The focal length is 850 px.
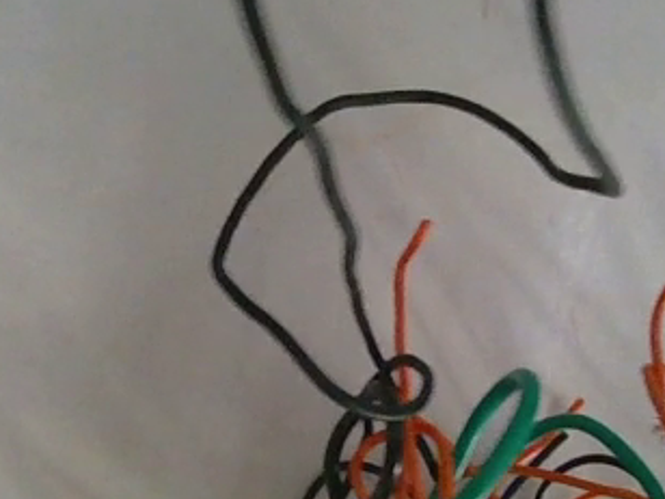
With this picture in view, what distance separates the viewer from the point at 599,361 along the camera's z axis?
7.39 inches

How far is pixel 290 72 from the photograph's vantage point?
17.7 centimetres

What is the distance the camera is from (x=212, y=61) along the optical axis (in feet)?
0.568

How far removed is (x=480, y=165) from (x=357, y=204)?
2.9cm

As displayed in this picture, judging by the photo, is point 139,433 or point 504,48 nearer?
point 139,433

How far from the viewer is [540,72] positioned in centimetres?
19.2

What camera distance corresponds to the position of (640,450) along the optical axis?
18.8cm

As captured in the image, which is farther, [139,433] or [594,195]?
[594,195]

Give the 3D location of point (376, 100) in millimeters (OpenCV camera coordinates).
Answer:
(9, -31, 181)

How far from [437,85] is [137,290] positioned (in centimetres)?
7.7

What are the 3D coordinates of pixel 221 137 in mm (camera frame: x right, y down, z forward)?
(-22, -22, 172)

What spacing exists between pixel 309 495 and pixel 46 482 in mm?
51

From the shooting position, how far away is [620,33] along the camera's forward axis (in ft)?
0.649

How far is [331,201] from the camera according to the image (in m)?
0.176

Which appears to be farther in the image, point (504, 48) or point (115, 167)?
point (504, 48)

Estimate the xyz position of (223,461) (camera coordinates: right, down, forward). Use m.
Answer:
(-0.021, 0.042, 0.165)

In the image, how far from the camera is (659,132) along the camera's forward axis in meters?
0.198

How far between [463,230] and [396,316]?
2.4 centimetres

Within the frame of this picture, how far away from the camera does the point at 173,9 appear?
0.172 meters

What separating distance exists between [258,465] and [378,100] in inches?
3.12
